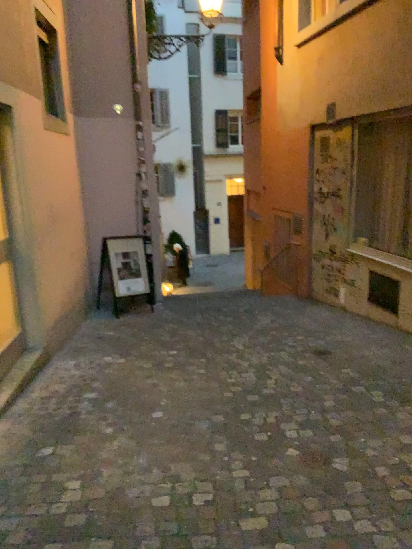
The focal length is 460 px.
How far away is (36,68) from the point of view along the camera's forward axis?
14.7ft

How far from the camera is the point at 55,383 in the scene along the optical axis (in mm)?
3975

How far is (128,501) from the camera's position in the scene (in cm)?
227

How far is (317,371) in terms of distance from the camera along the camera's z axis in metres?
4.01

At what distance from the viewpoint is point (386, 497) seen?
7.18ft

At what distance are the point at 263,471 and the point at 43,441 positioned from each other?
1.44m

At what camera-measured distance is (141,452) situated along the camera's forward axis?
276 centimetres

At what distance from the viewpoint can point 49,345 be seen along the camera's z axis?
4.57 m

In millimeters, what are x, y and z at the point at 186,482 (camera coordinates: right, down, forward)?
(-98, 1135, 2424)

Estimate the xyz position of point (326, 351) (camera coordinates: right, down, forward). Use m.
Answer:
(1.19, 0.82, 4.51)

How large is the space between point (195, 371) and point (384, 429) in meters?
1.81

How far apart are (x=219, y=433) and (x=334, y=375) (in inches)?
53.6

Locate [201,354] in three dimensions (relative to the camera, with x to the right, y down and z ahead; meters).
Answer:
(-0.03, 0.88, 4.69)

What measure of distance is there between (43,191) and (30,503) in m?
3.04

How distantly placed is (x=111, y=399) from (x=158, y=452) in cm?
99

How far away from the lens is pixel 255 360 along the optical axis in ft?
14.5

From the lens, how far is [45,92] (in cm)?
472

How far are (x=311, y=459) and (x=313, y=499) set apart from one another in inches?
14.8
